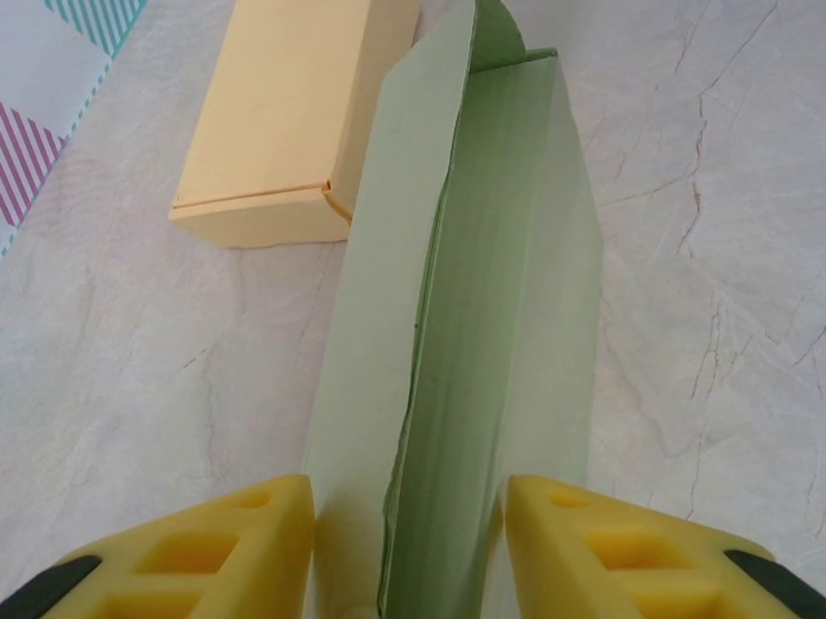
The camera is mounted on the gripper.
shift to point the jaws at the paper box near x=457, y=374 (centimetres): right: 0.9, then up: 2.0
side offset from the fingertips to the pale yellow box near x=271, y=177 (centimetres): left: 6.1
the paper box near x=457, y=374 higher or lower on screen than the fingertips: higher
